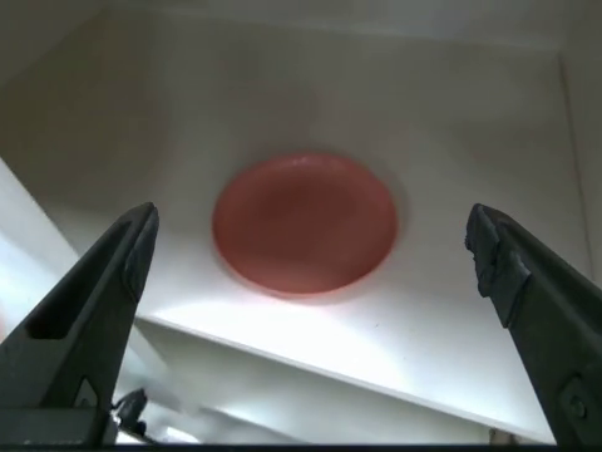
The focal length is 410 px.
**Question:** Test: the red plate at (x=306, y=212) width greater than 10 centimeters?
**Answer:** Yes.

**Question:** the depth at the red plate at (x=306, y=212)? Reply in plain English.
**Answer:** Relative to the camera, the red plate at (x=306, y=212) sits at a depth of 14.4 inches.

